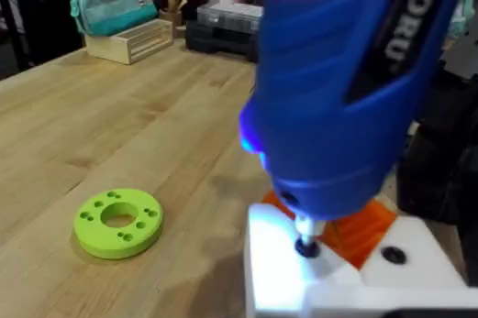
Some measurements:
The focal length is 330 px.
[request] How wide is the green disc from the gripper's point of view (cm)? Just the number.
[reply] 8.7
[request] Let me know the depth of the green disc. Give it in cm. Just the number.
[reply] 32.4
